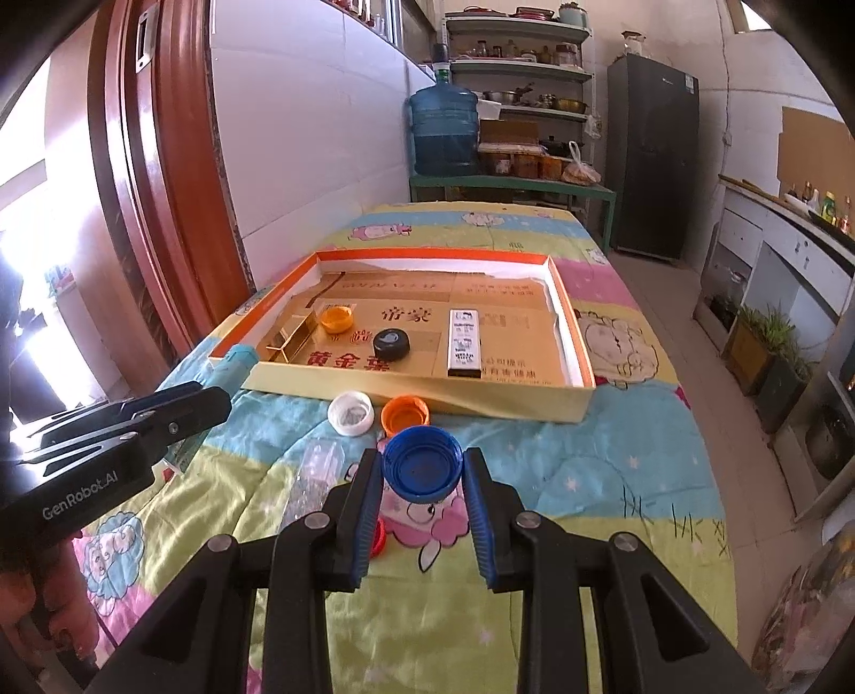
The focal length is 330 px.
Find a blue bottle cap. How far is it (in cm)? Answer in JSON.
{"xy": [422, 458], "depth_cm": 12.3}
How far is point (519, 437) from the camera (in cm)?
20.5
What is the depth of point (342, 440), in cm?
21.2
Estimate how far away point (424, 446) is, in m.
0.12
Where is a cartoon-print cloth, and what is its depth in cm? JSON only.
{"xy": [422, 625], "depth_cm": 12.2}
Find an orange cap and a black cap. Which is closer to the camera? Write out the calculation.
Orange cap: at (402, 413), depth ≈ 21.9 cm
Black cap: at (390, 343), depth ≈ 26.7 cm
Compare the depths: 21.9 < 26.7
Closer: orange cap
